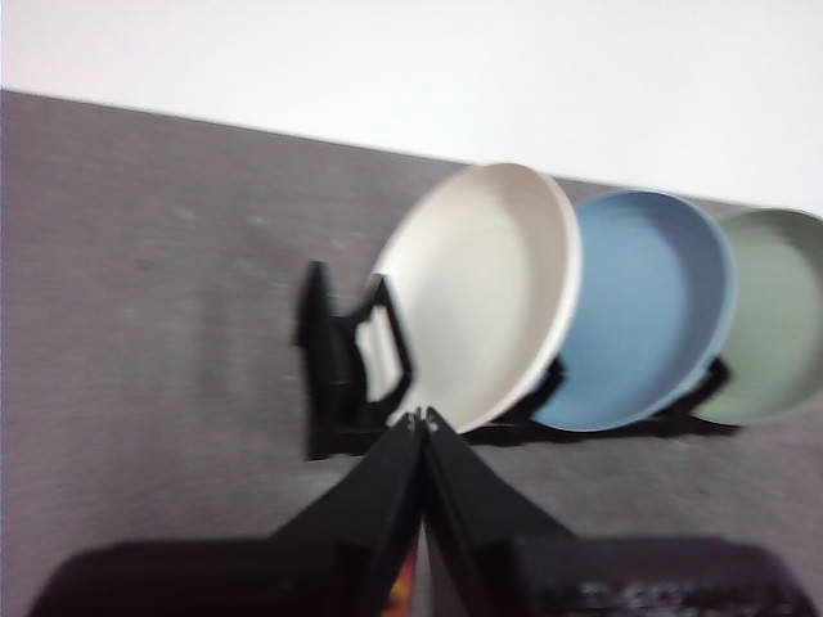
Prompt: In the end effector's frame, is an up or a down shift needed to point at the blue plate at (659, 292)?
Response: down

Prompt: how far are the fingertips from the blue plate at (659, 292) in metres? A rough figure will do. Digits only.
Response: 0.37

